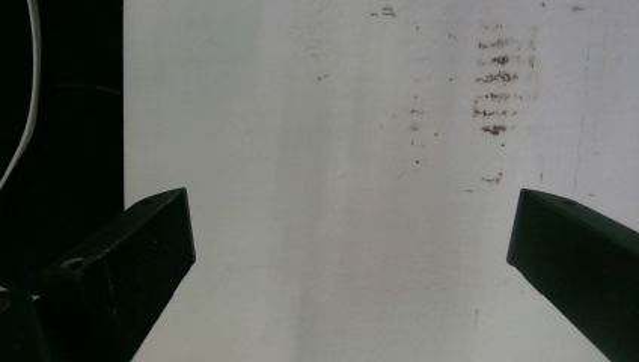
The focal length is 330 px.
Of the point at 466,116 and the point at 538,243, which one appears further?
the point at 466,116

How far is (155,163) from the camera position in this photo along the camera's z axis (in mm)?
205

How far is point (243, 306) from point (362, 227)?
0.095 metres

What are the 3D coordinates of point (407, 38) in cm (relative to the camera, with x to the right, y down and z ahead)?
(5.6, -9.0, 20.8)

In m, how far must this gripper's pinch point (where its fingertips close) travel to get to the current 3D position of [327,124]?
0.106

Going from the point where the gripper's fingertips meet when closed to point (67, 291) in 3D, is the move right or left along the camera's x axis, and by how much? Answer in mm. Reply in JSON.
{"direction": "left", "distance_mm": 52}

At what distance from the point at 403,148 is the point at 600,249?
149 millimetres

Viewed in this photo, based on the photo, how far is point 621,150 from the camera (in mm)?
222

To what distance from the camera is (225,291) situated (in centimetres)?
21.5

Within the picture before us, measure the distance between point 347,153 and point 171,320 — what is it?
16.0 centimetres

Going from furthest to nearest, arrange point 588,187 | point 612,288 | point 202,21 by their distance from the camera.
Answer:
point 588,187 > point 202,21 > point 612,288

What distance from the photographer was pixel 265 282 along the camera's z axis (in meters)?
0.216

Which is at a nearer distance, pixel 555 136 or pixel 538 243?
pixel 538 243

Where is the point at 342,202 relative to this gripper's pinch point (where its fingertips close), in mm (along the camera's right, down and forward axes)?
(7, 8, 102)

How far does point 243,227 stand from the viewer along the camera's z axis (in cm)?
21.2

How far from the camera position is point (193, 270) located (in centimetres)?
21.2

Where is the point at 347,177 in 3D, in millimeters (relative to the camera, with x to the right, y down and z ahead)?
(18, -2, 213)

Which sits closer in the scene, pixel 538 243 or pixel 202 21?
pixel 538 243

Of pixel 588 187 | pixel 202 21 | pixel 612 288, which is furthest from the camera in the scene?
pixel 588 187

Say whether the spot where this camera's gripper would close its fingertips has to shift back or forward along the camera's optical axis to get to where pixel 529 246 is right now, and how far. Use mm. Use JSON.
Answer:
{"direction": "back", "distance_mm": 23}

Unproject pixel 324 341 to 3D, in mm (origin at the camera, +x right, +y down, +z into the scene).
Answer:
(4, 109, 222)

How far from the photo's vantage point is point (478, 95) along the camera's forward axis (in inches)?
8.40

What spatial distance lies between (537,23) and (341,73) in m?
0.133

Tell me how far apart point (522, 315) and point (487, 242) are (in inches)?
2.39

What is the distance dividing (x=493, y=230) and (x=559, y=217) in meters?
0.157

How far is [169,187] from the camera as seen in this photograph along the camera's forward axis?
207 mm

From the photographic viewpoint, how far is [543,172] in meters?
0.221
